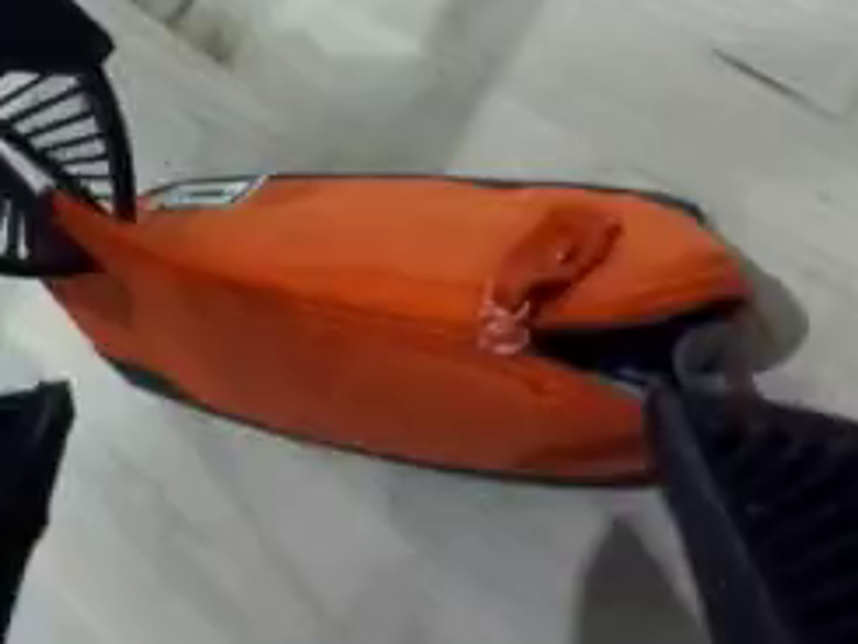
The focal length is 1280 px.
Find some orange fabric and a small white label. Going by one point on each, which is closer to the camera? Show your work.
Orange fabric: at (288, 299), depth ≈ 33.9 cm
Small white label: at (204, 194), depth ≈ 40.9 cm
Comparison: 33.9 < 40.9
Answer: orange fabric
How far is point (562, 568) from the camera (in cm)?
38.7
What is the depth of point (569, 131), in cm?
41.6
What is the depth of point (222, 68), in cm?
48.9
